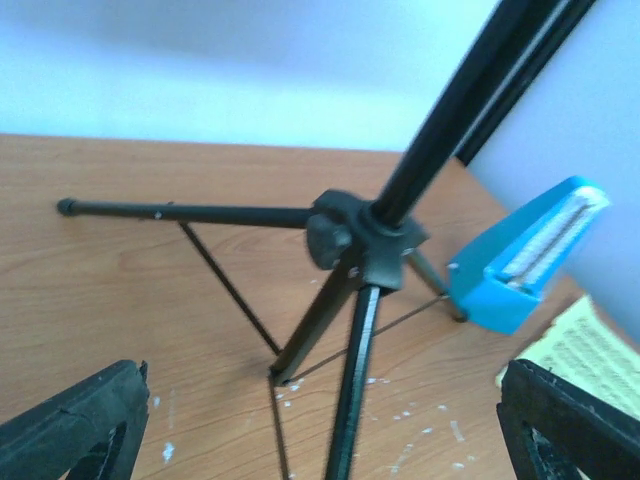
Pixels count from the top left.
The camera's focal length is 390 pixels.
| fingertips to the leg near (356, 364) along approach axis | 75 millimeters |
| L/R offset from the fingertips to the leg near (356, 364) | right 17 millimeters |
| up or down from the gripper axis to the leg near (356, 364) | down |
